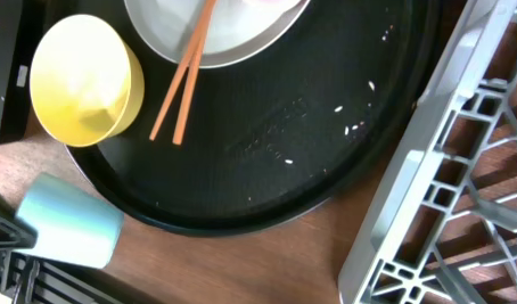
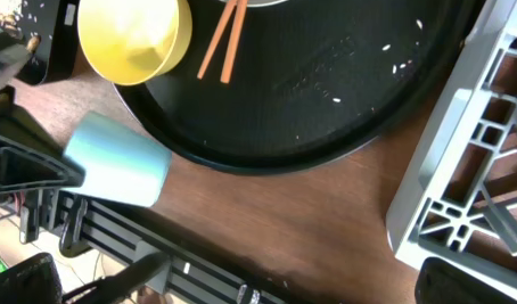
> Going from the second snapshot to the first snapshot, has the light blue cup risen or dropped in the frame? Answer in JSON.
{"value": "dropped"}
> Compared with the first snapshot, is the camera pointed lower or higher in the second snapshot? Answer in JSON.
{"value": "lower"}
